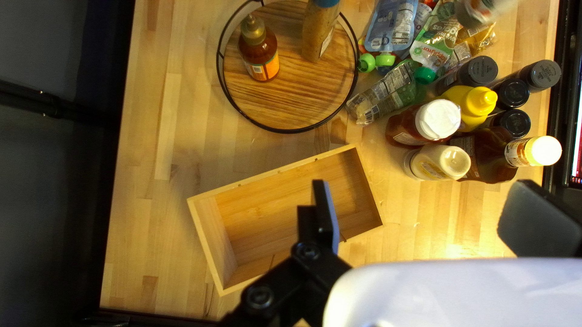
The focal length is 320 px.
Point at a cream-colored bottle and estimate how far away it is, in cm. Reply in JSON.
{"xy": [439, 163], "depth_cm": 43.4}
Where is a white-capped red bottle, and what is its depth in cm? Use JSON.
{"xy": [434, 121], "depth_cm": 42.2}
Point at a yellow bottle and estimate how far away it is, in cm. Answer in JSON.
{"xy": [466, 106], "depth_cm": 43.8}
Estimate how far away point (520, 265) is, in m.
0.080
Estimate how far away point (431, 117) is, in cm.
42.2
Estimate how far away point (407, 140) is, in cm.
49.7
